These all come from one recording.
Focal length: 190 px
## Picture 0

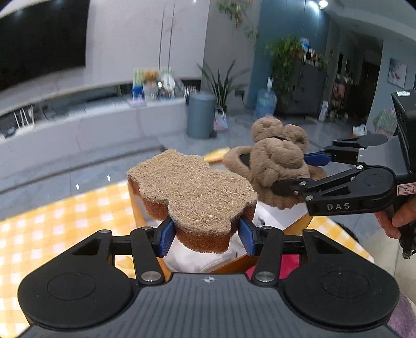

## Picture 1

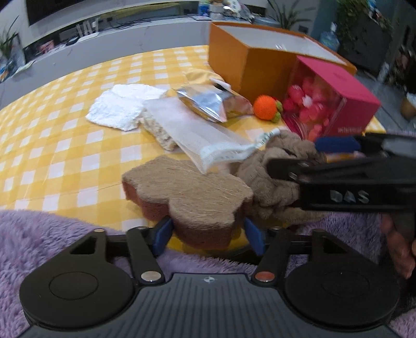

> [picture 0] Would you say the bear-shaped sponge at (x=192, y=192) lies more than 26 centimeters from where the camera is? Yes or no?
no
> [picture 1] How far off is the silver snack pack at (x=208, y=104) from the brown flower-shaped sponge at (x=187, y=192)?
13.7 centimeters
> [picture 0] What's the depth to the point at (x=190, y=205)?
12.7 centimeters
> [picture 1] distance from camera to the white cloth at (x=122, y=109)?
27.9 centimeters
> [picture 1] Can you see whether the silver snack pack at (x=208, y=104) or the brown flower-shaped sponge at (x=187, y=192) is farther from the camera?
the silver snack pack
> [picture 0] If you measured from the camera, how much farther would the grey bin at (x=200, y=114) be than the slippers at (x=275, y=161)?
140.7 centimeters
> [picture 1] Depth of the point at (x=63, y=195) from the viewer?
20.2 centimeters
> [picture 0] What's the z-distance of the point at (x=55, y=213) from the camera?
34.4 centimeters
